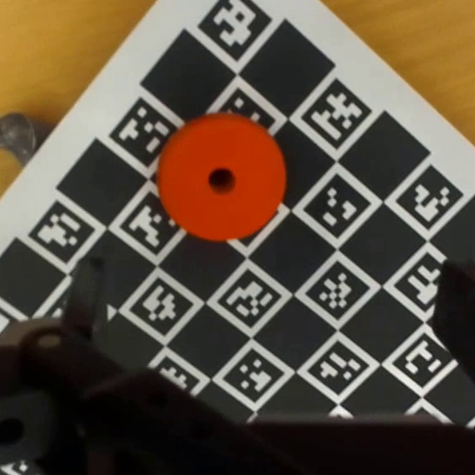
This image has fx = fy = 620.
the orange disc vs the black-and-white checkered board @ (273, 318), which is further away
The black-and-white checkered board is the more distant one.
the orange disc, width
Just about 3.6 centimetres.
